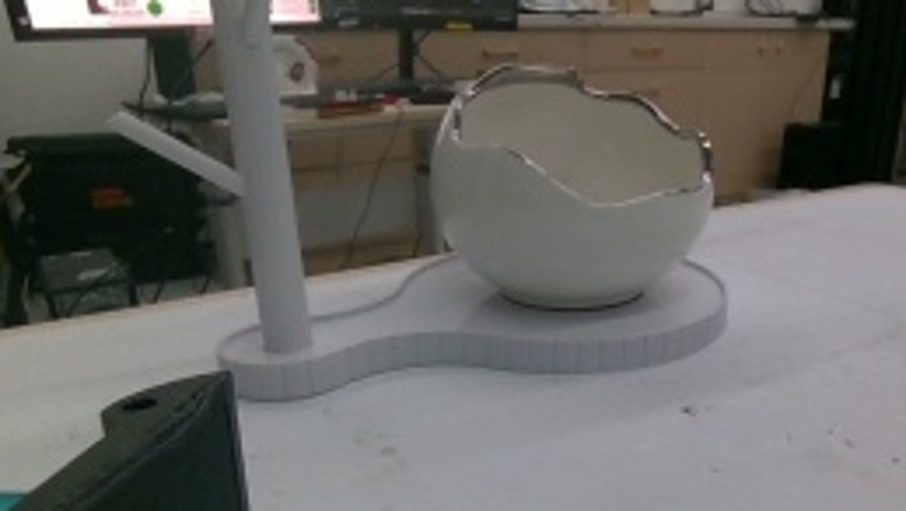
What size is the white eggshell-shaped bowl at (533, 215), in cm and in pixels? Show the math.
True span ≈ 12.6 cm
Edge pixels: (434, 143), (692, 243)
Span in pixels = sqrt((692 - 434)^2 + (243 - 143)^2) = 277 px
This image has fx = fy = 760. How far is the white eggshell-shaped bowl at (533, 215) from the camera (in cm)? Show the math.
Distance from the camera = focal length * true span / span in pixels = 760 * 12.6 / 277 = 34.6 cm
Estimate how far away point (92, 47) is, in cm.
249.1
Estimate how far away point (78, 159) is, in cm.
214.7
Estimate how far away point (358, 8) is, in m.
1.745
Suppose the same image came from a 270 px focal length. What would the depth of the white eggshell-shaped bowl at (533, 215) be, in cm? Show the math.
Distance from the camera = focal length * true span / span in pixels = 270 * 12.6 / 277 = 12.3 cm
